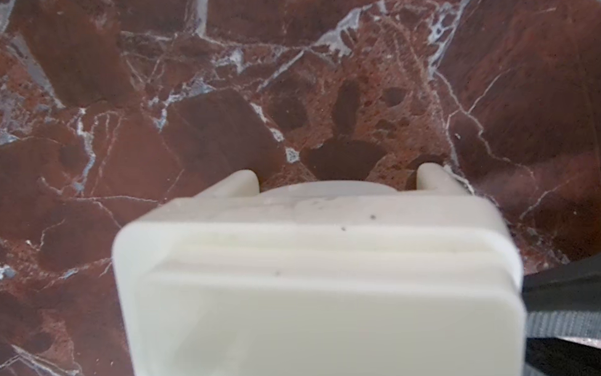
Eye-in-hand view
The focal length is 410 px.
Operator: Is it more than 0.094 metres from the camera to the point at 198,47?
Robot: yes
